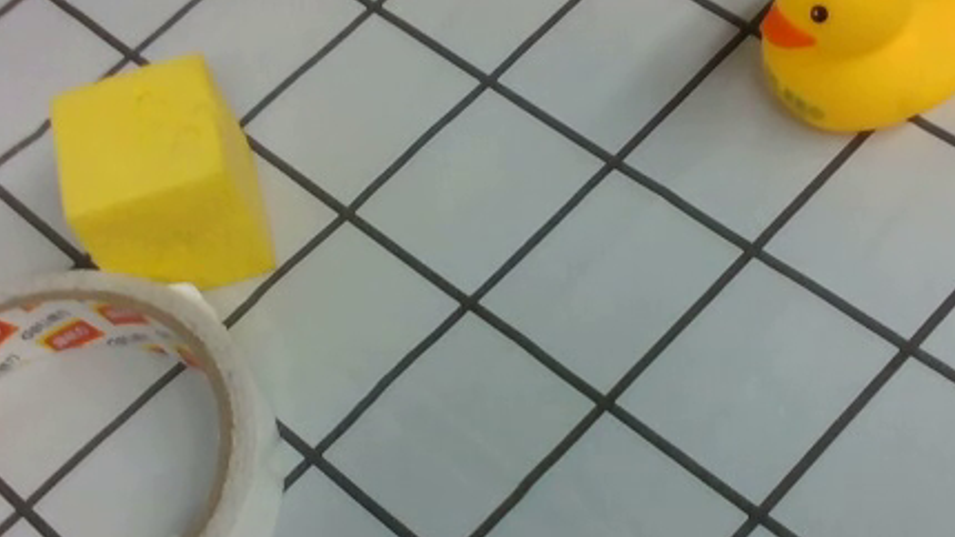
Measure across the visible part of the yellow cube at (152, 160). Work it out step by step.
Actual span: about 4.4 cm
Edges: (130, 71), (183, 280)
Span in the image = sqrt((183 - 130)^2 + (280 - 71)^2) = 216 px
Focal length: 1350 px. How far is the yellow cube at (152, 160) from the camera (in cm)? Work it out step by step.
Distance = focal length * actual span / span in the image = 1350 * 4.4 / 216 = 27.5 cm
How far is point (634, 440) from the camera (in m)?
0.268
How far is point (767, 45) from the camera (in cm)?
28.3
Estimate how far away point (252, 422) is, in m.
0.268
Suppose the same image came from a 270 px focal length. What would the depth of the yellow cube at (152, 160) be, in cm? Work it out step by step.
Distance = focal length * actual span / span in the image = 270 * 4.4 / 216 = 5.5 cm
